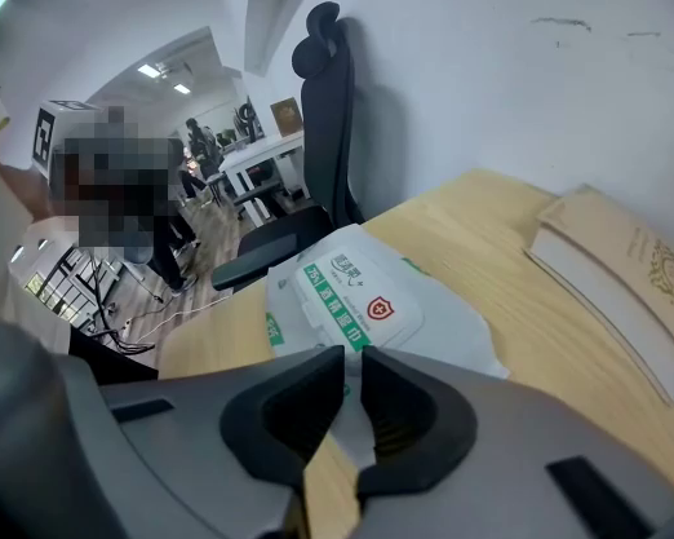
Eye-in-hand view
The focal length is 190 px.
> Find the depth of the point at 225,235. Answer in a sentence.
The range from the camera to the point at 225,235 is 217.9 centimetres.
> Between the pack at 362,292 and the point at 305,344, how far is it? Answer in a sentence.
The actual distance between the point at 305,344 and the pack at 362,292 is close to 5.5 centimetres.
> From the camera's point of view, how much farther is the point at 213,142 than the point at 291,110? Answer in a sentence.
In this image, the point at 213,142 is behind the point at 291,110 by roughly 205.8 centimetres.
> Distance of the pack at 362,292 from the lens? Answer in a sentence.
From where the picture was taken, the pack at 362,292 is about 14.2 centimetres away.
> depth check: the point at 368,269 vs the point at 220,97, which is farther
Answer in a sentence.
Between the point at 368,269 and the point at 220,97, the object deeper in the scene is the point at 220,97.
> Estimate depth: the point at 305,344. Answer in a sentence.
The image puts the point at 305,344 at a depth of 13.5 centimetres.
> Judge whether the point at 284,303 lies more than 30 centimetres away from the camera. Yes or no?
No.
